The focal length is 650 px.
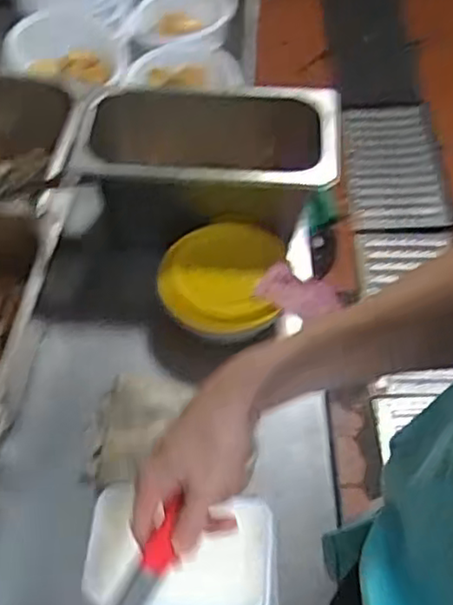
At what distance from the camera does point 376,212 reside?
2.299 metres

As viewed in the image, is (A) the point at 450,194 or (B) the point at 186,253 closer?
(B) the point at 186,253

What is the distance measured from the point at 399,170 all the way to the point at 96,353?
1.805m

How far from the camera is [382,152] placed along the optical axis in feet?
7.849

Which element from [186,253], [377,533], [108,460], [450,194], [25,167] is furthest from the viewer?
[450,194]

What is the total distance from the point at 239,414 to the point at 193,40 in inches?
35.29

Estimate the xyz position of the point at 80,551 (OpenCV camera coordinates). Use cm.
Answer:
(-15.8, 27.1, 65.9)

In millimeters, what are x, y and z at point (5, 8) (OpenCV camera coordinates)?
(-466, -596, 1424)

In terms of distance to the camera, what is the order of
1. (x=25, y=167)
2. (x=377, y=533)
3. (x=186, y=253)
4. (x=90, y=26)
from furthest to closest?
(x=90, y=26)
(x=25, y=167)
(x=186, y=253)
(x=377, y=533)

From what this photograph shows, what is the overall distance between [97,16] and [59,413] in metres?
0.689

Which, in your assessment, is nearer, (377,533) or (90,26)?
(377,533)

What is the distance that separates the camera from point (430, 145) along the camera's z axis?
8.253 ft

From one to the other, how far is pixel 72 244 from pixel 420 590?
63.8 centimetres

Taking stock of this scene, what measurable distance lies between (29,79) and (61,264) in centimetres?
28.6

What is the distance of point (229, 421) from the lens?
42.7 cm

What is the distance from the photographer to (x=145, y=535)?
44.8cm

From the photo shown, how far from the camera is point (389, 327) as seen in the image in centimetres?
46.0

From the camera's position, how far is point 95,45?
1.196 metres

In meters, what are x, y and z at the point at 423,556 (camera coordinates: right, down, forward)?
(0.136, 0.178, 0.448)

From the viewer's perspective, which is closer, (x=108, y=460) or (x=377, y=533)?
(x=377, y=533)

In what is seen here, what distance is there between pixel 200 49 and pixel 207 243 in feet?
1.424

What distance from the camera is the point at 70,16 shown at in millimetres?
1119

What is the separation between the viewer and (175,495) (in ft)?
1.423
